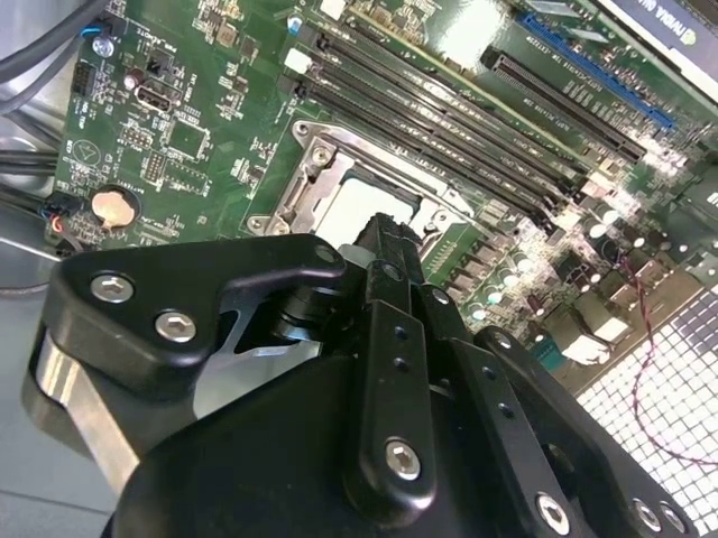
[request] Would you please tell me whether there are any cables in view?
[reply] Yes, there are.
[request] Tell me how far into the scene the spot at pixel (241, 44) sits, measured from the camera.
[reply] I'd estimate 18.5 cm.
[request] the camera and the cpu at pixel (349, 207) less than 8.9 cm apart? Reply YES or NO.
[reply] NO.
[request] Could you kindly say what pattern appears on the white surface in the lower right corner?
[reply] It has a grid of dark crossing lines.
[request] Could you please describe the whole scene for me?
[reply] A black robotic hand with several jointed fingers reaches over a green circuit board covered in electronic components. Dark cables run along the left side, and a white surface with a grid of dark lines is visible at the lower right.
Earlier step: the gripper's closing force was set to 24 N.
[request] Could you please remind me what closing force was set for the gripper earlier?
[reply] The gripper's closing force was set to 24 N.
